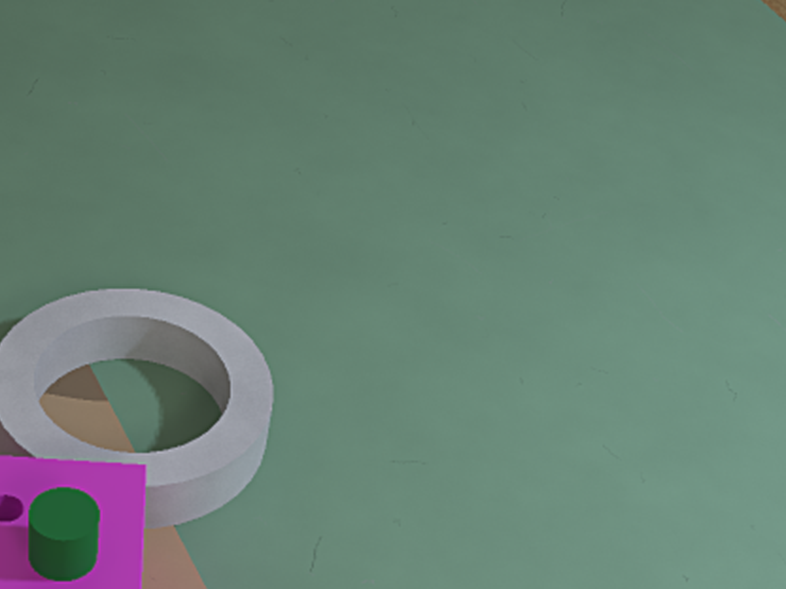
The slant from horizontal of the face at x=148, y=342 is 90°.
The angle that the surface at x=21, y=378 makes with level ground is 0°.
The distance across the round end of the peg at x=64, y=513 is 1 inch.
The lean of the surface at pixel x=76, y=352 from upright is 0°.
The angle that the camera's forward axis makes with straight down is 50°.
